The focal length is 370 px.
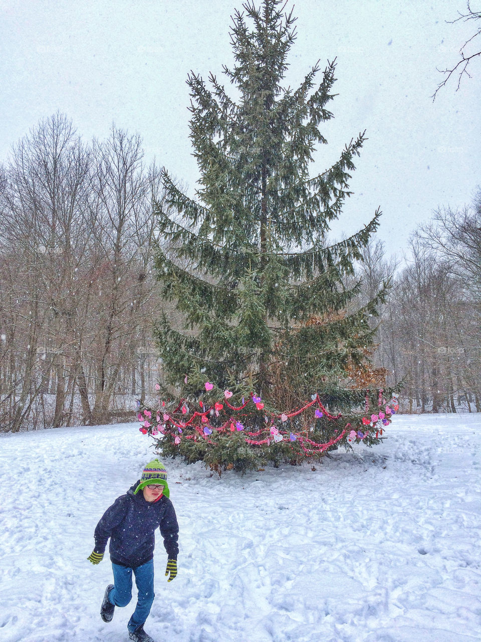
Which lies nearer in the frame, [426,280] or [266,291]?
[266,291]

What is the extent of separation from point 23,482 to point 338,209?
8190mm

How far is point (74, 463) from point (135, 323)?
10.0 meters

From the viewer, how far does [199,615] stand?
10.5ft

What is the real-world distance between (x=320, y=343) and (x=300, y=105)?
534 cm

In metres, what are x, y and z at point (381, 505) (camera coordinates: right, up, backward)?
(2.11, -2.77, -5.54)

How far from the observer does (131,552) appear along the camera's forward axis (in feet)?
9.28

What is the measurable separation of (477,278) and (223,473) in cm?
1466

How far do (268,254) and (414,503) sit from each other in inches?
188

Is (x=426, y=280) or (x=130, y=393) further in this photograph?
(x=426, y=280)

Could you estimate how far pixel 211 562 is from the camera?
13.8 ft

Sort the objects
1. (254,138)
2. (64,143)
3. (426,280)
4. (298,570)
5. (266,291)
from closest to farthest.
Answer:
1. (298,570)
2. (266,291)
3. (254,138)
4. (64,143)
5. (426,280)

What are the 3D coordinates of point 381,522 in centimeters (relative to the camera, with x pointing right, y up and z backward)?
(187, -267, -488)

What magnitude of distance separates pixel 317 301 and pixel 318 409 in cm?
217

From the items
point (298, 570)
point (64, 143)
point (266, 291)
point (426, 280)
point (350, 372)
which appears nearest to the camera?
point (298, 570)

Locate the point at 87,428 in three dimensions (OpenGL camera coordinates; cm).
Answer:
(-620, -433, -1491)

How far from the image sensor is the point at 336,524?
4.99m

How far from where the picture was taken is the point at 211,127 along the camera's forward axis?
8375mm

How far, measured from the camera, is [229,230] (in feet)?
24.9

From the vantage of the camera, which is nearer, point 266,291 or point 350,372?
point 266,291

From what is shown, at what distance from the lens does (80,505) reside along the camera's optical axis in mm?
5941

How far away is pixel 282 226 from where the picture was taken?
841cm

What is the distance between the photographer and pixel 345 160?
7613 mm
